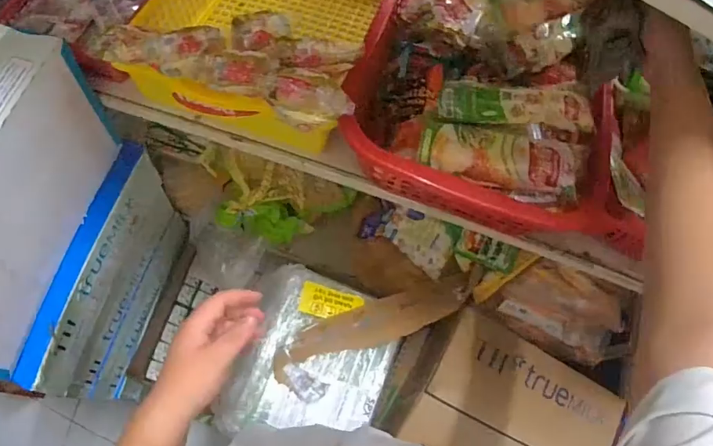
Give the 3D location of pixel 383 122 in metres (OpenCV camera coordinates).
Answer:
(0.030, -0.112, 0.529)

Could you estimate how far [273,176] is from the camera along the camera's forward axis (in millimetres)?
806

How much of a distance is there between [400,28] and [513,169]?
0.750 feet

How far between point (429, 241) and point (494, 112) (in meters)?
0.421

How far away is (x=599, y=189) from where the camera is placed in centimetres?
47.3

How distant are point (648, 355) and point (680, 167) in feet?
0.452

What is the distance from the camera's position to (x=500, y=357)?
2.557 feet

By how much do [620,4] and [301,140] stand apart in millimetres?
374

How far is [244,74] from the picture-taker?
15.63 inches

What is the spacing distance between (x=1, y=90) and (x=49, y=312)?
0.318m

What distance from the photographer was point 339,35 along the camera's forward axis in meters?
0.640

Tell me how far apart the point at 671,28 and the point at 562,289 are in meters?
0.618

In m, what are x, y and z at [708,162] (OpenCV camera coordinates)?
(0.264, -0.044, 0.287)

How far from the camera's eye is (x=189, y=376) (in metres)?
0.363

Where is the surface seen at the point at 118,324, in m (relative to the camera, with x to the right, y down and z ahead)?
(-0.439, 0.189, 0.803)

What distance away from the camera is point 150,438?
34.5 cm

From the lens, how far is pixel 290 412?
2.186ft

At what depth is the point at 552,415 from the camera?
75.2cm
